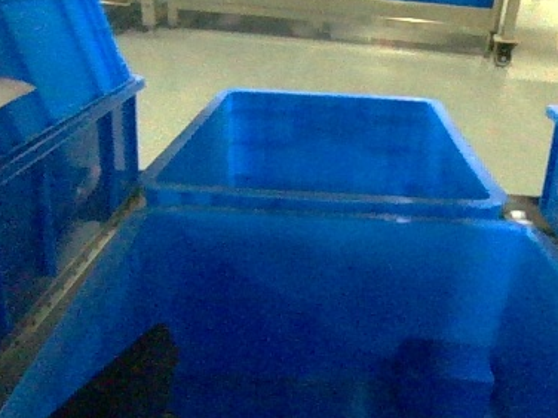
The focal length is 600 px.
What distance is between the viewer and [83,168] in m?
0.75

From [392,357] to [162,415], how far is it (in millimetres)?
448

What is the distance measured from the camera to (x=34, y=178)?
24.20 inches

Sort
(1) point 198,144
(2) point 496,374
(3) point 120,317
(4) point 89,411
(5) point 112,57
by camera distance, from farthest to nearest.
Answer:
(5) point 112,57 → (1) point 198,144 → (2) point 496,374 → (3) point 120,317 → (4) point 89,411

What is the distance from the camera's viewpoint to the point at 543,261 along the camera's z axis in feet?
1.38

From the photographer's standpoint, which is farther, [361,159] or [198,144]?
[361,159]

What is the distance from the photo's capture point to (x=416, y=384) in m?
0.47

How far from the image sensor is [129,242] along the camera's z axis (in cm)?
43.1

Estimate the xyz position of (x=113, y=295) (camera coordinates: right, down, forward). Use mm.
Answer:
(-103, 55, 388)

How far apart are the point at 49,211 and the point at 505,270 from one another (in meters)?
0.46

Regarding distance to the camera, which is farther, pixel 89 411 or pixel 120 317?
pixel 120 317

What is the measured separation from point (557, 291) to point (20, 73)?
0.53m

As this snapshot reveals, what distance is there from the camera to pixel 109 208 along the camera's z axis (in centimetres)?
83.8

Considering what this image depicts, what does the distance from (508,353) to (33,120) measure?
1.627ft

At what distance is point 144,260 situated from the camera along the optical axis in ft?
1.51

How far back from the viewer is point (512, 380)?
0.45 metres

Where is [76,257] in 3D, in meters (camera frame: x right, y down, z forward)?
(-0.232, 0.056, 0.721)
